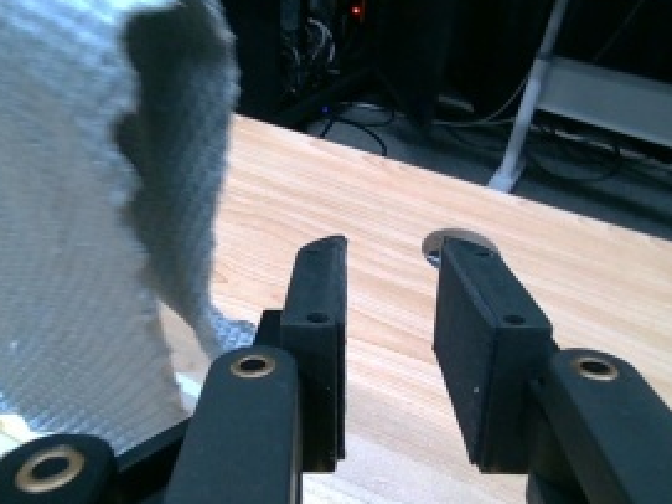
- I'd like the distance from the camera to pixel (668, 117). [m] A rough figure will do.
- 1.33 metres.
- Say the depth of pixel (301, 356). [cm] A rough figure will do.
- 8 centimetres.
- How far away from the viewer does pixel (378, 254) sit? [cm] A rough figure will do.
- 33 centimetres.
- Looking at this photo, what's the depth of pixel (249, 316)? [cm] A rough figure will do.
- 28 centimetres.
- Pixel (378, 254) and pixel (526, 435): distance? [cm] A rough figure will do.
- 25 centimetres.
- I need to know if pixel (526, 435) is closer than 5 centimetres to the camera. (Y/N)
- N.
